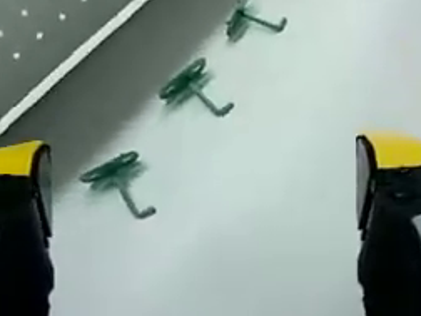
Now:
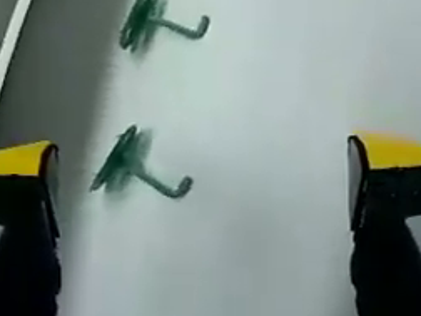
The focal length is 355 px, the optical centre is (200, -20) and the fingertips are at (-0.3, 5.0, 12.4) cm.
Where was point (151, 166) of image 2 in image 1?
[132, 189]
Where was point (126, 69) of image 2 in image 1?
[154, 114]
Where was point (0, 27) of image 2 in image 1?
[76, 41]
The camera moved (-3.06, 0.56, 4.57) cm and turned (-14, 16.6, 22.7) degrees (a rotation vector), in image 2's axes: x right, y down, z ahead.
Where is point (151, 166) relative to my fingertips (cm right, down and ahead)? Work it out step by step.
Match in image 1: (132, 189)
Lens distortion: too large to triangulate
Depth ≈ 17.2 cm
Right of the camera ≈ -2.7 cm
Down from the camera ≈ 10.1 cm
From the fingertips = (right, down, depth) - fingertips = (-2.7, 10.1, 17.2) - (-0.3, 5.0, 12.4) = (-2.4, 5.1, 4.8) cm
Between the fingers? no
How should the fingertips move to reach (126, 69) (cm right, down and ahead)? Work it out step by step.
Match in image 1: (154, 114)
Lens distortion: too large to triangulate
Depth ≈ 20.5 cm
Right of the camera ≈ -4.5 cm
Down from the camera ≈ 5.4 cm
From the fingertips = (right, down, depth) - fingertips = (-4.5, 5.4, 20.5) - (-0.3, 5.0, 12.4) = (-4.2, 0.4, 8.1) cm
Between the fingers? no
